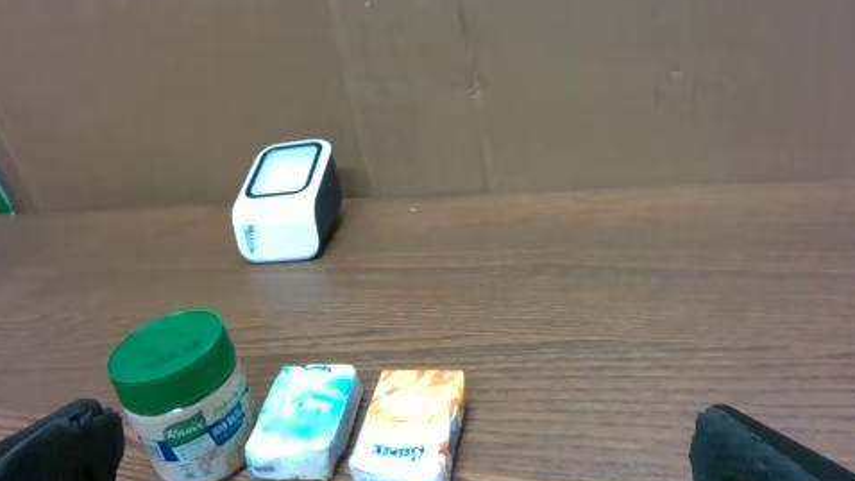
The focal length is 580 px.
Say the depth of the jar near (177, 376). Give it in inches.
12.1
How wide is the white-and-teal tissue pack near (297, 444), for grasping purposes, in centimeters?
5.5
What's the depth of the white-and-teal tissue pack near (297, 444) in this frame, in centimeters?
32.3
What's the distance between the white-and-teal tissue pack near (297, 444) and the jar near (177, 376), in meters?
0.075
